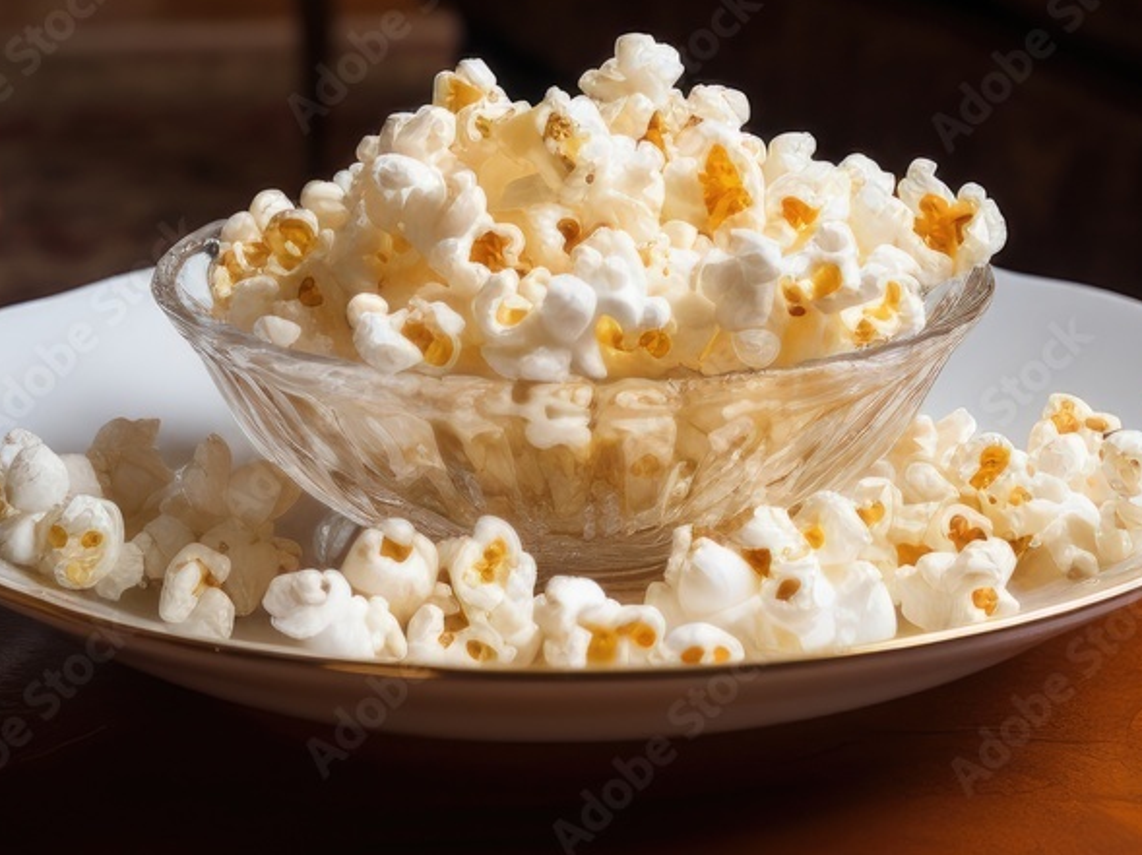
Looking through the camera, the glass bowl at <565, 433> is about 23.7 in away.
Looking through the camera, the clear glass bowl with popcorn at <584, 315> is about 23.5 in away.
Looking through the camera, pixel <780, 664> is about 23.0 in away.
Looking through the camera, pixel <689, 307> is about 24.2 in away.
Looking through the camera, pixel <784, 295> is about 24.3 in away.
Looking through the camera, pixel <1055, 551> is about 25.2 in away.
